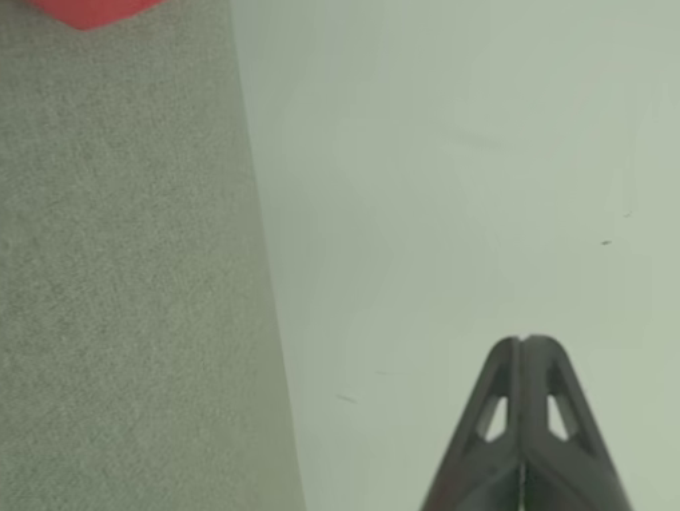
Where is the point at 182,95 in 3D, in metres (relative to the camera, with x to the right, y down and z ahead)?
(-0.050, -0.053, 0.241)

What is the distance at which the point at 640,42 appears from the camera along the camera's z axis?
447mm

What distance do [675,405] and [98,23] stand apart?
1.734ft

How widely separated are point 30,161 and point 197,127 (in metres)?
0.080

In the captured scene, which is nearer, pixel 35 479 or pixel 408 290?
pixel 35 479

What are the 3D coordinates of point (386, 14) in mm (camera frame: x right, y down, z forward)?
(35, -176, 494)

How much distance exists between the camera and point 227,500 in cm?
29.6

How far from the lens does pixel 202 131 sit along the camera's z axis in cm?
25.4

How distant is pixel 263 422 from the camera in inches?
13.37

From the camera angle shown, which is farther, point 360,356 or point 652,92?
point 360,356

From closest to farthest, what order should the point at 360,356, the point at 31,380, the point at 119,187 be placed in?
the point at 31,380
the point at 119,187
the point at 360,356

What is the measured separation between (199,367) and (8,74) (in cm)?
12.7

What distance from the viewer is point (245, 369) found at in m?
0.306

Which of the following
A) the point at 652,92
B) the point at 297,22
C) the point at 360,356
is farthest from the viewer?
the point at 360,356

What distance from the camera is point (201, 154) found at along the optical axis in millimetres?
255

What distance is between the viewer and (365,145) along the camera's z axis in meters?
0.532

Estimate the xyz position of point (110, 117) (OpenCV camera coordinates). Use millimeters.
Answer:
(-61, -38, 204)

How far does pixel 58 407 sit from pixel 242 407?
12.3 cm

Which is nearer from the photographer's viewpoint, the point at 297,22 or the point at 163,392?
the point at 163,392

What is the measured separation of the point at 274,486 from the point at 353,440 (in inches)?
10.75

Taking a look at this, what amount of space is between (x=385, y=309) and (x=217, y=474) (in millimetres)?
304

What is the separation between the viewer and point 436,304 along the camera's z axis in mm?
558

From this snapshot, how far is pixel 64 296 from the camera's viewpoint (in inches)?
7.51
